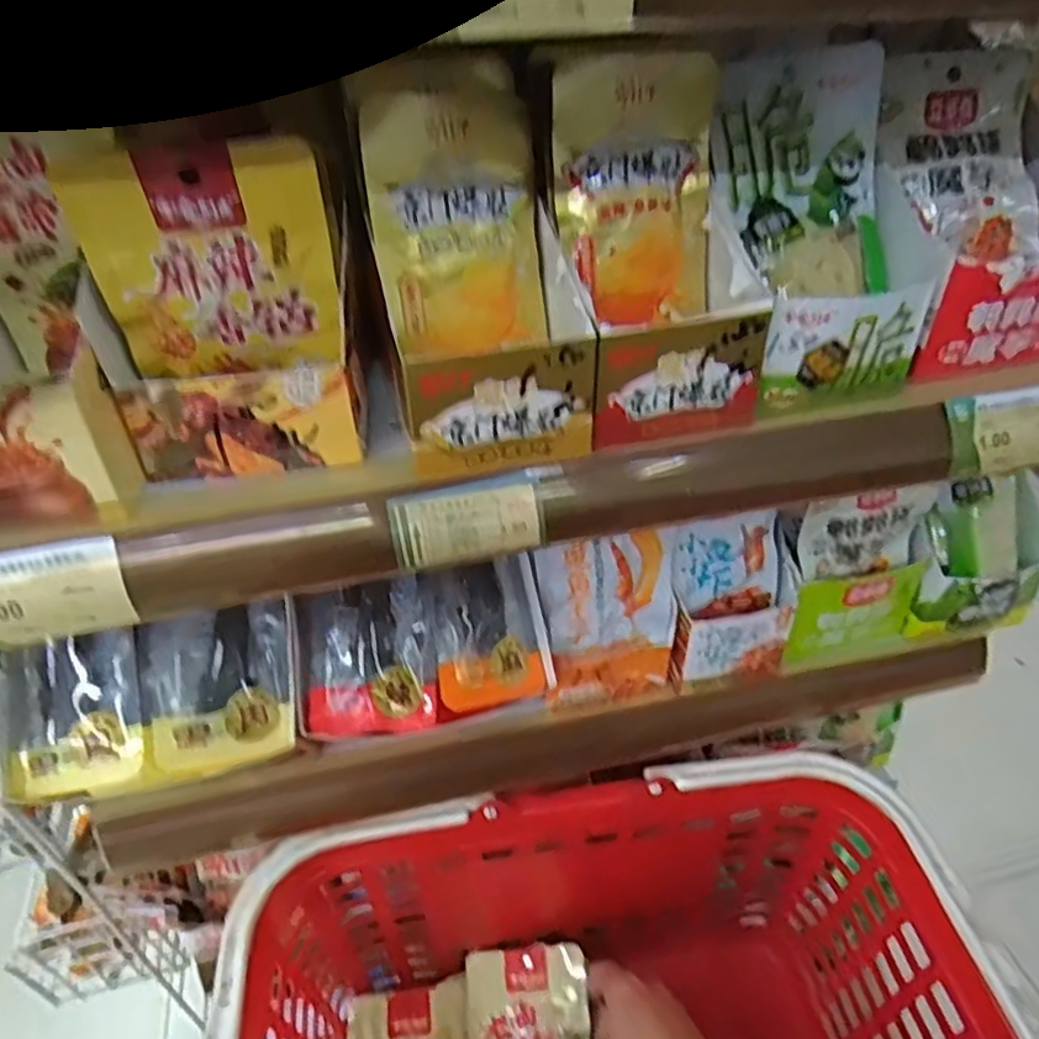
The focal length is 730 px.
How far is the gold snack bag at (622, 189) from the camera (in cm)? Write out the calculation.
Edge pixels: (635, 53), (628, 326)
Real size ~ 12.7 cm
Size in pixels = sqrt((635 - 628)**2 + (326 - 53)**2) = 273 px
Distance from the camera = focal length * real size / size in pixels = 730 * 12.7 / 273 = 34.0 cm
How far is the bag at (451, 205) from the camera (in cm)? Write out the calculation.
Edge pixels: (438, 87), (467, 357)
Real size ~ 12.4 cm
Size in pixels = sqrt((467 - 438)**2 + (357 - 87)**2) = 272 px
Distance from the camera = focal length * real size / size in pixels = 730 * 12.4 / 272 = 33.3 cm
